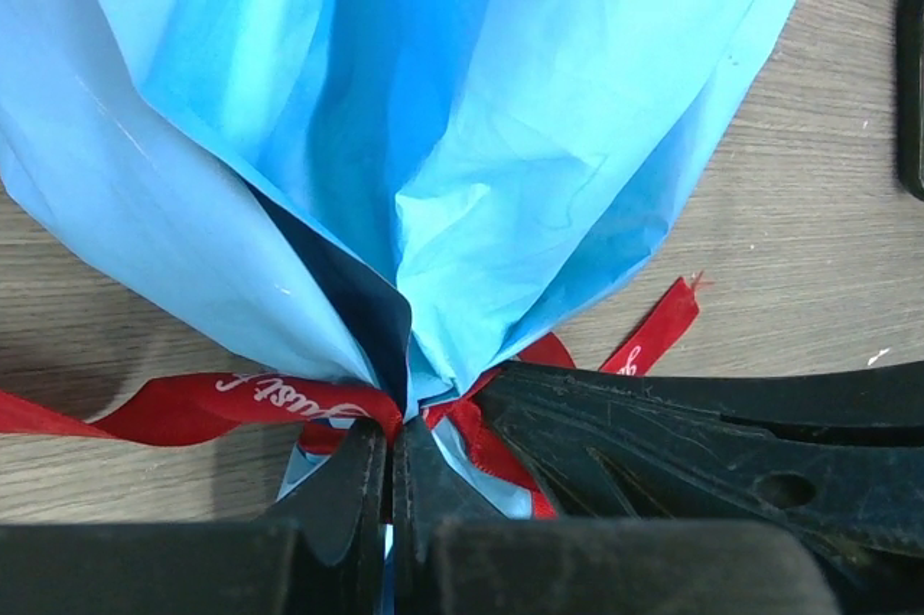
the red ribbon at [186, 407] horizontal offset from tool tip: left by 4.6 centimeters
